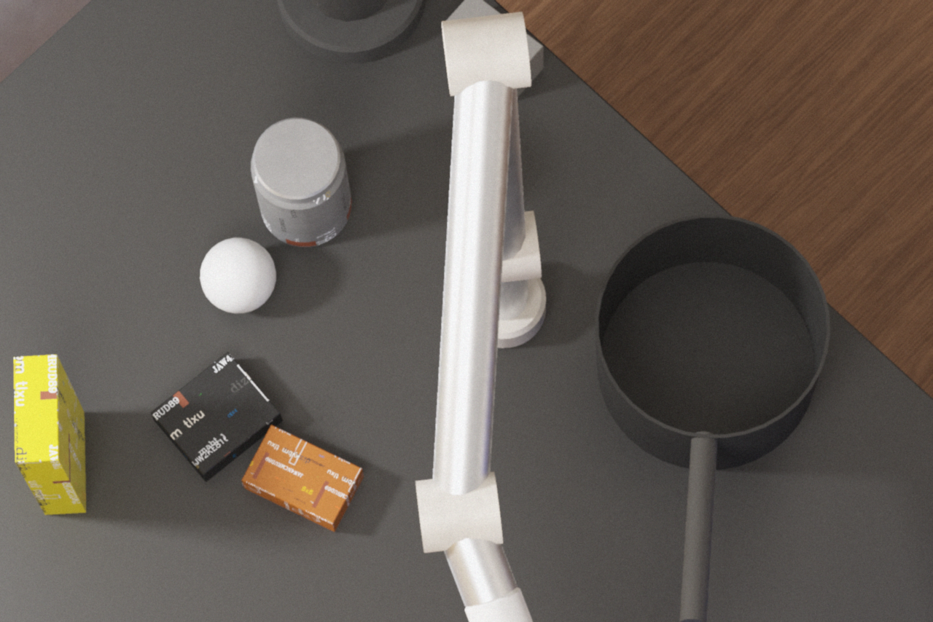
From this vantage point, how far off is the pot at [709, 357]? 10.0 feet
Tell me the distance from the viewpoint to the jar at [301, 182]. 9.8 feet
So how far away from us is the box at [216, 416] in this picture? 9.9 feet
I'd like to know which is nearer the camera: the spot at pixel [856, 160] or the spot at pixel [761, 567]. The spot at pixel [761, 567]
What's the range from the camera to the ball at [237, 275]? 9.9 feet
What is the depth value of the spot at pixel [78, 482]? 9.8 feet
